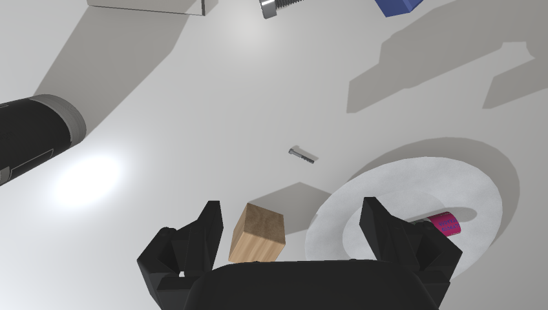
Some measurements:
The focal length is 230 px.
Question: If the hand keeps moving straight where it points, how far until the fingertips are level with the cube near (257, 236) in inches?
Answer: 1.3

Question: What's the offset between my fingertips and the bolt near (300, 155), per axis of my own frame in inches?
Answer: right by 0.5 / up by 0.2 / forward by 2.6

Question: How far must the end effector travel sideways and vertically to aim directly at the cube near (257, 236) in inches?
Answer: left by 0.9 / down by 2.0

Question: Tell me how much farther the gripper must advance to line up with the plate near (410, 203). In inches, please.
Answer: 2.7

